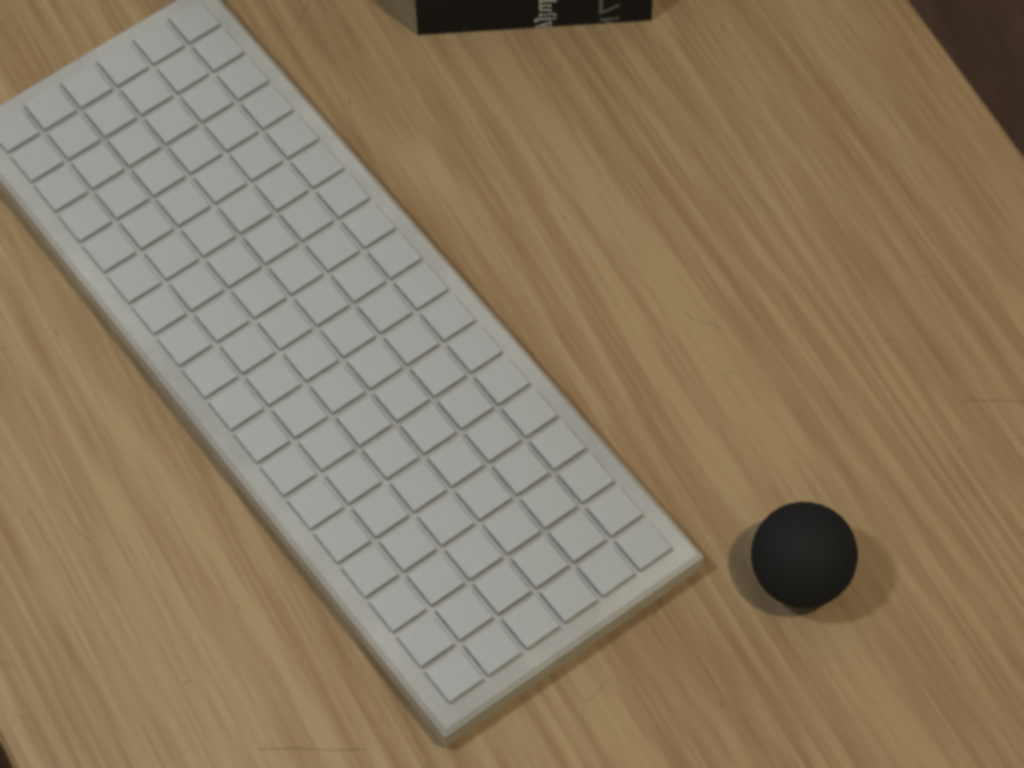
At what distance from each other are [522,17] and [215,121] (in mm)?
147

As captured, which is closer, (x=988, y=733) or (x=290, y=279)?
(x=988, y=733)

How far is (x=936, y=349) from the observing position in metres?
1.32

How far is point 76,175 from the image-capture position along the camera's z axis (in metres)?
1.34

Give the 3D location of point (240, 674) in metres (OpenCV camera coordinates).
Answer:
(-0.109, 0.116, 1.247)

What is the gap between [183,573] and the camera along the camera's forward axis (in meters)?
1.27

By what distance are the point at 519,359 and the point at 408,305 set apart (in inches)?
2.11

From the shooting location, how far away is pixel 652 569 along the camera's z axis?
1.25 m

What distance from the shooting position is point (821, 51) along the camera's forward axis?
1390 mm

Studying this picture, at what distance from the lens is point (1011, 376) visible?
51.57 inches

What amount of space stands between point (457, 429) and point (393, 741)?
0.444 feet

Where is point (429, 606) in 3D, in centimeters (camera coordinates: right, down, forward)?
(-3.3, 8.9, 124.5)

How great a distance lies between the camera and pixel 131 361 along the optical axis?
131.6cm

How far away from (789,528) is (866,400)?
0.10 meters

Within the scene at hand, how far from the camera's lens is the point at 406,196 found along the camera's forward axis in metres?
1.35

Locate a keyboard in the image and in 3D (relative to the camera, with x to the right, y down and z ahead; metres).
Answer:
(335, 364), at (-0.074, -0.008, 1.299)

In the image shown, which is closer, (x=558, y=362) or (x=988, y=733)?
(x=988, y=733)
